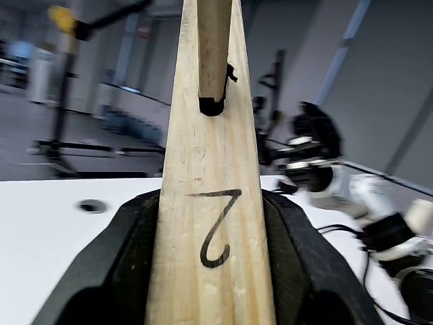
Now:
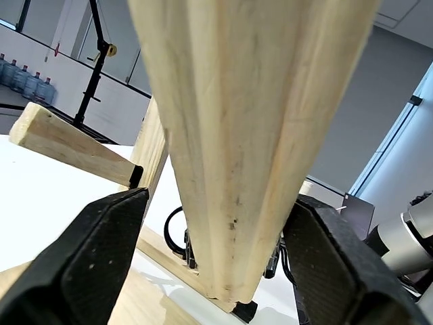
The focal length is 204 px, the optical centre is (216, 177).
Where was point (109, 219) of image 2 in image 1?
on the gripper
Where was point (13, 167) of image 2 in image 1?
hidden
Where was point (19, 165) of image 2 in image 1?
hidden
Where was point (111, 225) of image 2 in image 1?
on the gripper
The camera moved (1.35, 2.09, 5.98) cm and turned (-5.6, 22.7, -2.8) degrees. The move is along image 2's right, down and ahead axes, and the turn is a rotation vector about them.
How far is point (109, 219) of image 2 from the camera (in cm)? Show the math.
Same point in image 1: it moves with the camera, so can't triangulate
Depth ≈ 6.6 cm
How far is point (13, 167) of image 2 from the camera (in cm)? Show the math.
Same point in image 1: hidden, so can't triangulate
Depth ≈ 35.8 cm
